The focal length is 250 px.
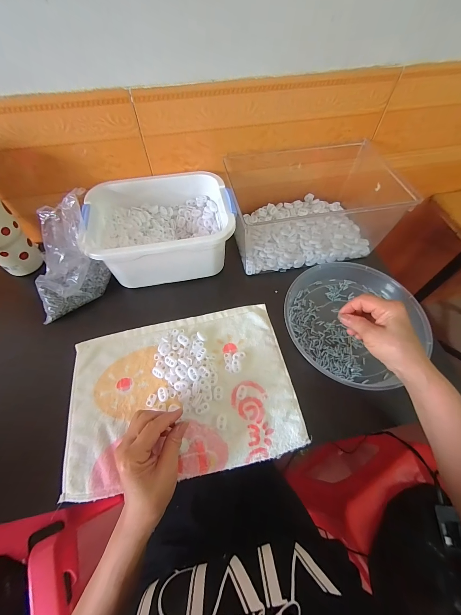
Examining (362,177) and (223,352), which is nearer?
(223,352)

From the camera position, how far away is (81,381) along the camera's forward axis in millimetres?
399

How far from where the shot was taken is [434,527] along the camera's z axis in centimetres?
49.0

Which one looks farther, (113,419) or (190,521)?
(190,521)

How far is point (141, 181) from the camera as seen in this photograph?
490 millimetres

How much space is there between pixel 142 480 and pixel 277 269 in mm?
406

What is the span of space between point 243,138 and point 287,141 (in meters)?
0.090

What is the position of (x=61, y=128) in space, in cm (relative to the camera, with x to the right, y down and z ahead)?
(-27.3, -29.0, 40.7)

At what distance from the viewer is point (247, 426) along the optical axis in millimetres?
365

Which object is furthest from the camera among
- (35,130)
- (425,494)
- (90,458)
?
(425,494)

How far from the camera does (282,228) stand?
55.6 centimetres

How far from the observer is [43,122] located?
395mm

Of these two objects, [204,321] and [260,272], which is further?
[260,272]

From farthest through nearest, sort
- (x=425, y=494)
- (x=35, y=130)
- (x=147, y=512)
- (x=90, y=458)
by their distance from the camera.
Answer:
1. (x=425, y=494)
2. (x=35, y=130)
3. (x=90, y=458)
4. (x=147, y=512)

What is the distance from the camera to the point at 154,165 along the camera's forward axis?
48.0 centimetres

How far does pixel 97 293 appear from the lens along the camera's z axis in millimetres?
483

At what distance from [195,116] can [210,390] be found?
17.78 inches

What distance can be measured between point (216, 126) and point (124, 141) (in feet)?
0.530

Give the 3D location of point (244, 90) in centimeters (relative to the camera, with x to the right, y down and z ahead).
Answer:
(2.3, -35.5, 41.2)

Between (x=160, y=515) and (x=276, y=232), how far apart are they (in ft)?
1.679

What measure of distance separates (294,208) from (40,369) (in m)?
0.671

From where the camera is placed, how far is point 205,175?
1.648 feet

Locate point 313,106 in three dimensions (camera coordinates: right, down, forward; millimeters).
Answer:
(147, -358, 449)
